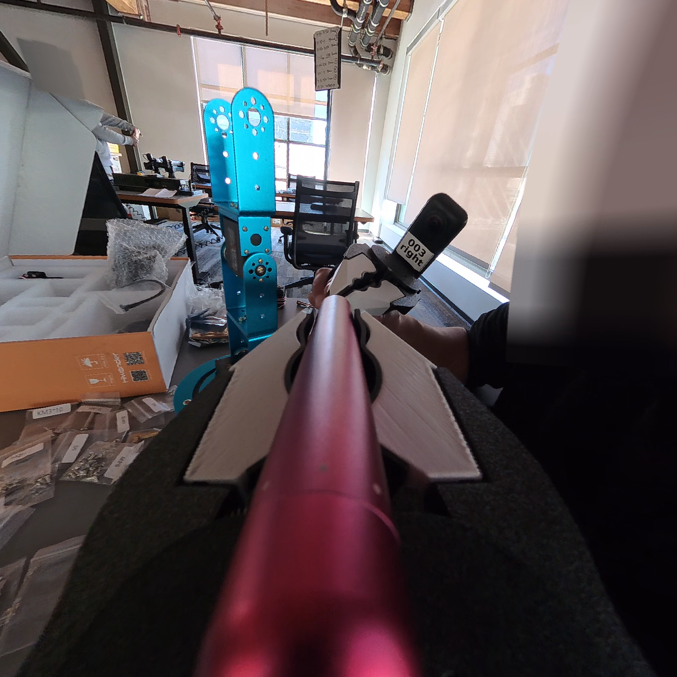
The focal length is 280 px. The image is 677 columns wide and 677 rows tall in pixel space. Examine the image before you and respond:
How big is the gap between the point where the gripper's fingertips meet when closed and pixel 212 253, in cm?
400.8

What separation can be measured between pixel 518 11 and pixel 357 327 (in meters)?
3.397

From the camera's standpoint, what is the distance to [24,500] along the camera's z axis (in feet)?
0.778

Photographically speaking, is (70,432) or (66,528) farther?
(70,432)

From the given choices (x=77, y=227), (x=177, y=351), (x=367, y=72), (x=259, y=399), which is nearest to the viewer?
(x=259, y=399)

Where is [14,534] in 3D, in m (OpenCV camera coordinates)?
(-0.247, 0.150, 0.217)

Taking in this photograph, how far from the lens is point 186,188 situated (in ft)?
7.994

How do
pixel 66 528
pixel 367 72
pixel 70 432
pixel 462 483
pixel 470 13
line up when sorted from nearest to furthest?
1. pixel 462 483
2. pixel 66 528
3. pixel 70 432
4. pixel 470 13
5. pixel 367 72

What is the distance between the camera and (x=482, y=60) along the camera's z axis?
2524 mm

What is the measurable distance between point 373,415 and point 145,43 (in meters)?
7.130

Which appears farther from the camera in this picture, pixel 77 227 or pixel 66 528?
pixel 77 227

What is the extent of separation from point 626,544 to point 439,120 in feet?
13.653

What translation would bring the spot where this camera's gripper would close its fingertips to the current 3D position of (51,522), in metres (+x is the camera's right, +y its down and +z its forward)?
(-0.228, 0.161, 0.073)

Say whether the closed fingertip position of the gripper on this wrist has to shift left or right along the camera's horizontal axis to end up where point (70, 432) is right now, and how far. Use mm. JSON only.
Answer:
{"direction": "left", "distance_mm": 277}

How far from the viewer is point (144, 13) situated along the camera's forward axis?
423.6cm

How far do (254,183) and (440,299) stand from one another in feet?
10.099

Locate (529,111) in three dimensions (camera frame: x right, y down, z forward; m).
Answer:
(1.348, -1.599, 2.005)

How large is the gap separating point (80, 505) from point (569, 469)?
1.511 feet

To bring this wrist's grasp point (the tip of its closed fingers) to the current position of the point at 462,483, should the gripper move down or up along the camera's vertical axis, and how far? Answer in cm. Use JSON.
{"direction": "down", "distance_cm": 4.6}

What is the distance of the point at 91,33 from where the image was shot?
14.143 ft

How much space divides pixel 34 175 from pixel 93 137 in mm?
111

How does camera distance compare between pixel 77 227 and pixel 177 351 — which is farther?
pixel 77 227

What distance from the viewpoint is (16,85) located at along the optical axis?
38.5 cm

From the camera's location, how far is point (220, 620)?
4.1cm

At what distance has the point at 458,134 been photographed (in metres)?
2.876

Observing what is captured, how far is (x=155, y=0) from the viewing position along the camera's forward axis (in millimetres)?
4310

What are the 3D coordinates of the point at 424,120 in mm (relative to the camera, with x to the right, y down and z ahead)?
(1111, -2837, 3689)
